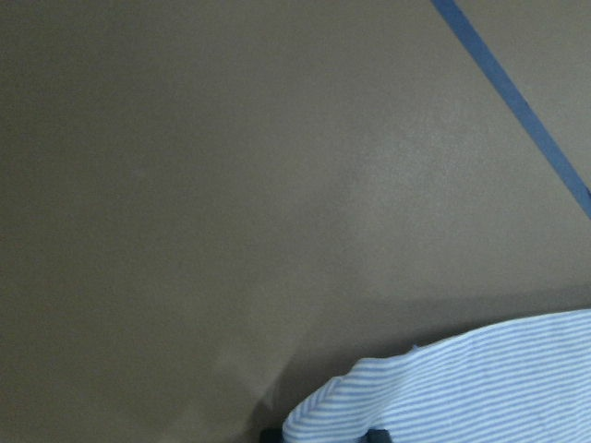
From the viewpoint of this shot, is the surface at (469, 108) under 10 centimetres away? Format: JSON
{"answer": false}
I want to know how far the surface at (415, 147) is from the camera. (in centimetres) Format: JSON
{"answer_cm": 19.5}
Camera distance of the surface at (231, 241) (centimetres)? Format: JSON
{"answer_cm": 16.7}
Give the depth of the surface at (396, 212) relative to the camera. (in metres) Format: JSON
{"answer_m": 0.192}
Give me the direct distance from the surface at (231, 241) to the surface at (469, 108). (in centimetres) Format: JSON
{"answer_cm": 13.0}
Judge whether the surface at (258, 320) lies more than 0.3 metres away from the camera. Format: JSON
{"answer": false}
